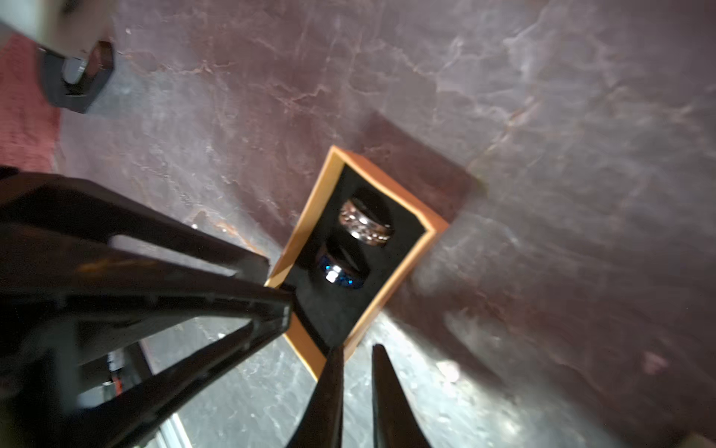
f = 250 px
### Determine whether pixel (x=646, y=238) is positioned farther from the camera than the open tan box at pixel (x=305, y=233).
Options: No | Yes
No

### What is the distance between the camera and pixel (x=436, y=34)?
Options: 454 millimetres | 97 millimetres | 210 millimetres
97 millimetres

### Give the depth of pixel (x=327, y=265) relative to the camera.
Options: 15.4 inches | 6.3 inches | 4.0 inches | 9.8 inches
4.0 inches

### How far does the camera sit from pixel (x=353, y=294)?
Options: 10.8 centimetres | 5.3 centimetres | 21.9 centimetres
10.8 centimetres

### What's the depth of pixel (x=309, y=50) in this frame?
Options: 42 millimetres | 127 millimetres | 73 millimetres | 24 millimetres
127 millimetres

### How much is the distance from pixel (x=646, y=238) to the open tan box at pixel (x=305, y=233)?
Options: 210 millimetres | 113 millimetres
113 millimetres

